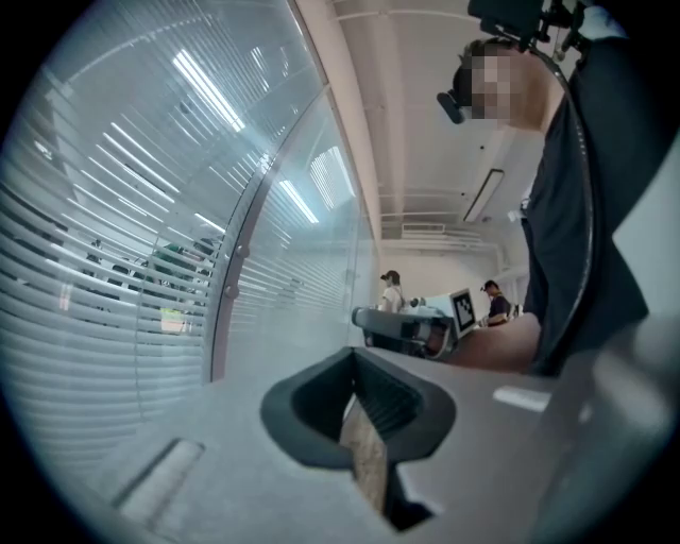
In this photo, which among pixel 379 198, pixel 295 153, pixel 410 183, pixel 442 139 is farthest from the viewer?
pixel 379 198

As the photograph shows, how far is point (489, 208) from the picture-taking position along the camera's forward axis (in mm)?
2368

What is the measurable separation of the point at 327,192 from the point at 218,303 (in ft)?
2.494

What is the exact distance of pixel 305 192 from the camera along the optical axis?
2.077 ft

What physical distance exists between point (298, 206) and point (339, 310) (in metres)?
0.727

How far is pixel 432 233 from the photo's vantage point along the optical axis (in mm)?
3077

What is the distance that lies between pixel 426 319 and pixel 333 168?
1.003m

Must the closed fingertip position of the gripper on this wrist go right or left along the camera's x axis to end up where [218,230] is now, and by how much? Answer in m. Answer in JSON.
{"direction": "left", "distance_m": 0.296}

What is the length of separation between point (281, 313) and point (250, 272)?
19.1cm

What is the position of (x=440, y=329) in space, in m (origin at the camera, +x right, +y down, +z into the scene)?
(0.134, 0.085, 0.197)

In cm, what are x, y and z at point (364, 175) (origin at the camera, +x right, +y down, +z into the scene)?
(22.8, -102.5, 160.6)

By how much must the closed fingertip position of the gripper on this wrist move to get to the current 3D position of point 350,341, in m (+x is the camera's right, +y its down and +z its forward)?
(0.044, 0.579, 1.214)

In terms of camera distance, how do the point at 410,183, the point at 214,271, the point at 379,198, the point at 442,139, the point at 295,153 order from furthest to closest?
the point at 379,198, the point at 410,183, the point at 442,139, the point at 295,153, the point at 214,271

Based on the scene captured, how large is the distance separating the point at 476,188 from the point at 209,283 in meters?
3.538

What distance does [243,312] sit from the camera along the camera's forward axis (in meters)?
0.368

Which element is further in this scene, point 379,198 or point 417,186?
point 379,198

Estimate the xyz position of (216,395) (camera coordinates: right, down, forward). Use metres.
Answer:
(-0.299, 0.297, 0.256)

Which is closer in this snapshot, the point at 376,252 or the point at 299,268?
the point at 299,268

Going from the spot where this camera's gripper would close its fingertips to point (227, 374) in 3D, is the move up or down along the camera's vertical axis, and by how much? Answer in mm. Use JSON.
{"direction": "down", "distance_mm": 205}

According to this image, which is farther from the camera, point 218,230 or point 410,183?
point 410,183

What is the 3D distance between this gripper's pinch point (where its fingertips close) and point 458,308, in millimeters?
179

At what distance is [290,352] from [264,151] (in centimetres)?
70.0

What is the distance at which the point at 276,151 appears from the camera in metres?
0.450

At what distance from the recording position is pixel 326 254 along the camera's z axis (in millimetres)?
859

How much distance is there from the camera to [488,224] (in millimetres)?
2757

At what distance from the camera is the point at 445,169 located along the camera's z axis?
206.1 cm

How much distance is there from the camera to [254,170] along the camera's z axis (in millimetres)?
382
